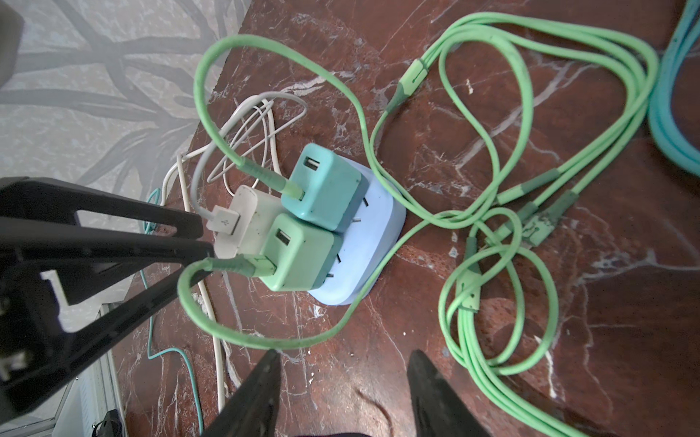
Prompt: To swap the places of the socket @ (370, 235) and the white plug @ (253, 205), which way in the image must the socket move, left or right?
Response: Left

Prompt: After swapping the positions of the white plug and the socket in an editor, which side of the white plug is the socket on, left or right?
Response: Left

